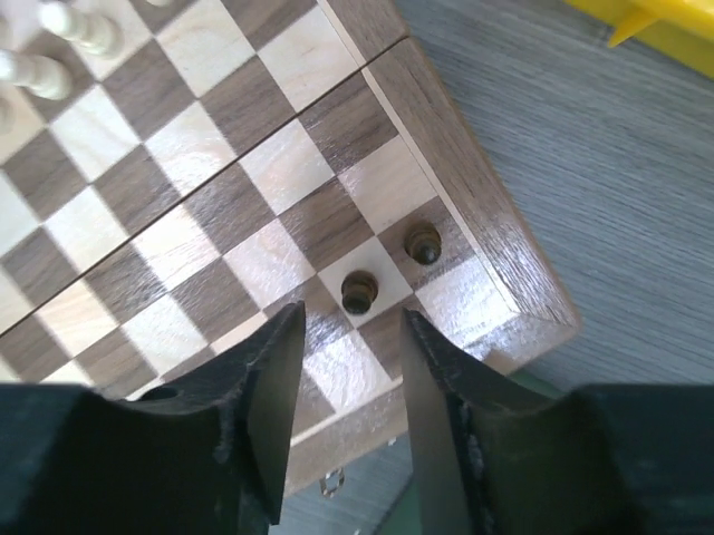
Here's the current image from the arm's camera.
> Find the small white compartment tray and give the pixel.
I don't see the small white compartment tray anywhere in the frame.
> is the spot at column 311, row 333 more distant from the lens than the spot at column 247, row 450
Yes
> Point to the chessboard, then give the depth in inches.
column 224, row 167, 7.2 inches
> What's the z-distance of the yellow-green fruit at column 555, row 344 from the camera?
I don't see the yellow-green fruit anywhere in the frame.
